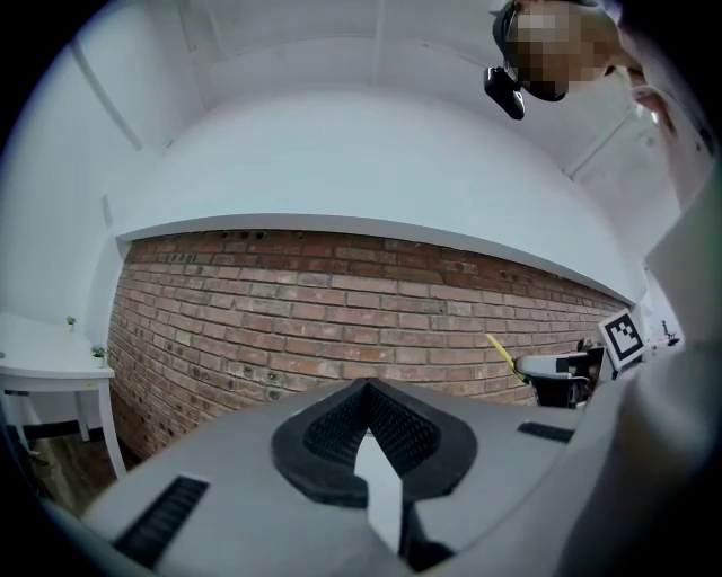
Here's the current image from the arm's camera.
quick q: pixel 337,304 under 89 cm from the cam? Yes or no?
yes
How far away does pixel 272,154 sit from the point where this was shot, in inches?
Pixel 272,154 sits about 22.9 in away.
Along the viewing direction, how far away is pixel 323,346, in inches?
Roughly 20.7 in from the viewpoint.
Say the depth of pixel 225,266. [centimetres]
It's about 58.4 cm away.
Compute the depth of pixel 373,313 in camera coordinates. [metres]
Its depth is about 0.566 m.
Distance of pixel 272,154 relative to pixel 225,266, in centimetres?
About 52.9 cm apart.
